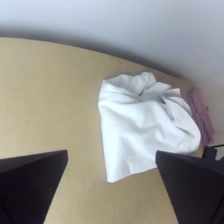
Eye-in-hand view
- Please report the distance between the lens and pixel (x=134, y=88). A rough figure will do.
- From the viewpoint of this photo, pixel (x=134, y=88) is 43 centimetres away.
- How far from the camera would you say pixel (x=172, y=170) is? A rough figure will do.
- In this image, the depth of pixel (x=172, y=170) is roughly 8 centimetres.
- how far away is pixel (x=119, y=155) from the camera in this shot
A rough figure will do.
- The range from the camera to pixel (x=119, y=155) is 34 centimetres.
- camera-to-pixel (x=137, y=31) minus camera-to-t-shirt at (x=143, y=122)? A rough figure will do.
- The extra depth of pixel (x=137, y=31) over the t-shirt at (x=143, y=122) is 11 centimetres.
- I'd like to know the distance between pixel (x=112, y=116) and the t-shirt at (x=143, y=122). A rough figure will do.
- Pixel (x=112, y=116) and the t-shirt at (x=143, y=122) sit about 9 centimetres from each other.
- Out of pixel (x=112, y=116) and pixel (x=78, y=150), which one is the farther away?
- Of pixel (x=112, y=116) and pixel (x=78, y=150), the one farther from the camera is pixel (x=112, y=116).
